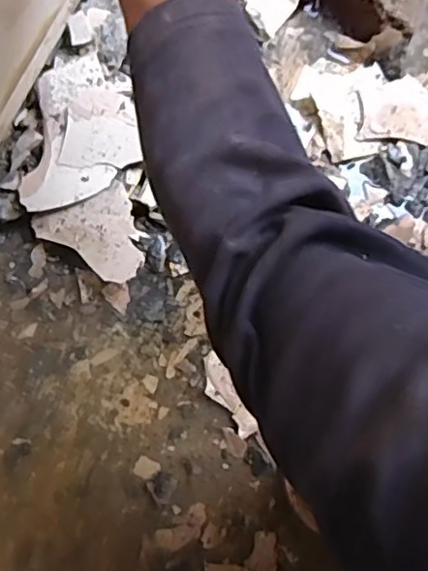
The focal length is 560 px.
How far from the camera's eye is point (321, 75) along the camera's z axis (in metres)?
0.633

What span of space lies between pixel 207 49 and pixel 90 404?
0.373 meters

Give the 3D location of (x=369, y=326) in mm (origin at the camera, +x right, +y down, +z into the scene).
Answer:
(50, 15, 196)

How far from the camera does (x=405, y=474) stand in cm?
15.9

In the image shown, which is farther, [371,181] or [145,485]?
[371,181]

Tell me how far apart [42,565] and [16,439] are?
120 millimetres

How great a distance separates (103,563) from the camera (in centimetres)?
50.3

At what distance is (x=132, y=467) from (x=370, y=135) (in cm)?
42.0

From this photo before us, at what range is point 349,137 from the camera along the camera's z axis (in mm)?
625

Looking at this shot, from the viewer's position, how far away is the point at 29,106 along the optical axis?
559 millimetres

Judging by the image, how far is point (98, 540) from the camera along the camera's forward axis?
509 mm

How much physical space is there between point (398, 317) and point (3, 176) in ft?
1.528

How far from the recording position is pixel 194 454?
545 mm

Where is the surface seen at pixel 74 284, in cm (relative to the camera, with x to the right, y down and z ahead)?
(-14.4, 0.0, 55.5)

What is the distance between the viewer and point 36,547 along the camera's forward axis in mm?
494

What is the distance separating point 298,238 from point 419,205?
42.9 cm

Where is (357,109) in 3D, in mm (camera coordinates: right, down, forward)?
(143, -178, 630)

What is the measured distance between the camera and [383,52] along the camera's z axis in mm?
640

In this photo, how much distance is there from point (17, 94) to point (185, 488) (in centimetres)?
40.5
